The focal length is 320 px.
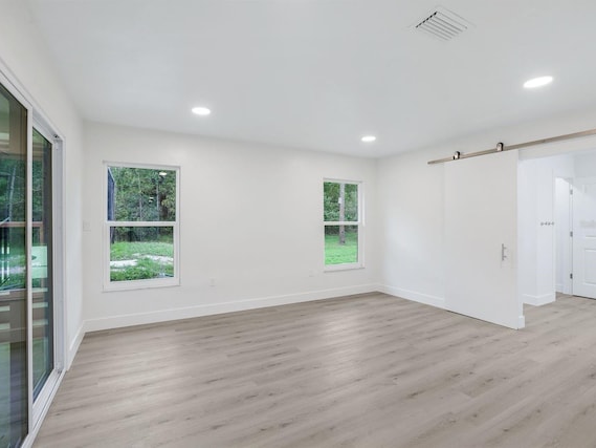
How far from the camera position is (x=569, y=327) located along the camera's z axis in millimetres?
4149

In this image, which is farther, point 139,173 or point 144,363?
point 139,173

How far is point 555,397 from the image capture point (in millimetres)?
2517

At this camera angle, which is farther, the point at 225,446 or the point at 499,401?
the point at 499,401

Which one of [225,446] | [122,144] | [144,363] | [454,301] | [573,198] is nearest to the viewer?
[225,446]

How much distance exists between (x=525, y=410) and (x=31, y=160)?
12.1 ft

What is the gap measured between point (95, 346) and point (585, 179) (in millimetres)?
7776

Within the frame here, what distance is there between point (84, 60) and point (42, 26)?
0.41 meters

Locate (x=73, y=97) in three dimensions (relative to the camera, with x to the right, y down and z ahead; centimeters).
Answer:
(-218, -123, 302)

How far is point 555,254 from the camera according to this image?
19.3 feet

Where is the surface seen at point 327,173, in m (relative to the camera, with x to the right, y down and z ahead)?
(0.50, -0.88, 5.63)

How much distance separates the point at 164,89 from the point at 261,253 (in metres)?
2.74

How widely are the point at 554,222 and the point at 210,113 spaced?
5.85 m

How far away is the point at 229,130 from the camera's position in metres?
4.22

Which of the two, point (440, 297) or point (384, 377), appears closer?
point (384, 377)

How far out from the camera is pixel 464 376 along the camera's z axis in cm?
282

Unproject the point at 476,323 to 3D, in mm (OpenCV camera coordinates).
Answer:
(2312, 1298, 4297)

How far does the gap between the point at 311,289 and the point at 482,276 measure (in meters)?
2.49

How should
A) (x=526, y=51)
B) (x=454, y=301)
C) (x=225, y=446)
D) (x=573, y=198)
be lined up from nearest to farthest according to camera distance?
(x=225, y=446) → (x=526, y=51) → (x=454, y=301) → (x=573, y=198)

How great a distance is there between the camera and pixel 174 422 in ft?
6.87

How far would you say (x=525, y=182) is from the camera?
4948 millimetres

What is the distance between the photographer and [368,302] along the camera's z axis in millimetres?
5331

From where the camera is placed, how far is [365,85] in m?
2.92
